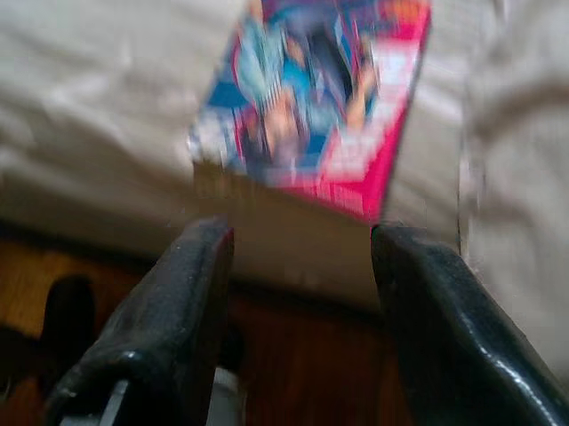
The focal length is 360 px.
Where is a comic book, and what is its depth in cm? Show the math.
Pixel: (303, 113)
Edges: (224, 63), (404, 113)
Size in the image = sqrt((404 - 224)**2 + (113 - 63)**2) = 187 px
Actual size ~ 14.6 cm
Depth = focal length * actual size / size in the image = 360 * 14.6 / 187 = 28.1 cm
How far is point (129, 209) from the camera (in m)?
0.276
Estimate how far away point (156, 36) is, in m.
0.275
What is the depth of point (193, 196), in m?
0.266
